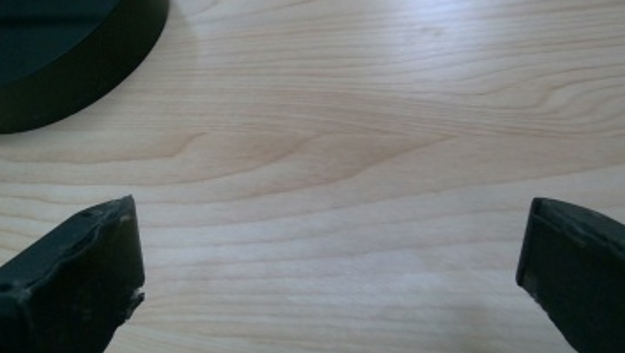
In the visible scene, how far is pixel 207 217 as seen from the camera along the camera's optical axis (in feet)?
0.496

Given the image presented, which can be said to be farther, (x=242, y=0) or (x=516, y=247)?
(x=242, y=0)

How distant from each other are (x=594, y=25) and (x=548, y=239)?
0.454 ft

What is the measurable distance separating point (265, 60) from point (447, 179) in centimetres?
10.4

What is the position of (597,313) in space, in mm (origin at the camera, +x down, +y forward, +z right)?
(25, 70, 52)

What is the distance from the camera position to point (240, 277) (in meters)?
0.136

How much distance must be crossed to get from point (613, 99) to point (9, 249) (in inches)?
9.96

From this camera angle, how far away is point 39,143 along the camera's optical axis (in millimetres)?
187

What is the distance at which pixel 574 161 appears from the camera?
0.141m

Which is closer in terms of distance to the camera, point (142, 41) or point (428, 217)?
point (428, 217)

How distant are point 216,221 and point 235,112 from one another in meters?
0.055

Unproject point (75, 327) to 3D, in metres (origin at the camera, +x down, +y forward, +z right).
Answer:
(0.026, 0.062, -0.041)

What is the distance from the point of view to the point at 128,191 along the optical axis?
164 millimetres

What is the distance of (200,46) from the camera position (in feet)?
0.668

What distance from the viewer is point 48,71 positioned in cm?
17.2

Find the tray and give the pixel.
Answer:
(30, 57)

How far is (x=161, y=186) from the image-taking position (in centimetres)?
16.2

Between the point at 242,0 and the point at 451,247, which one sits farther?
the point at 242,0
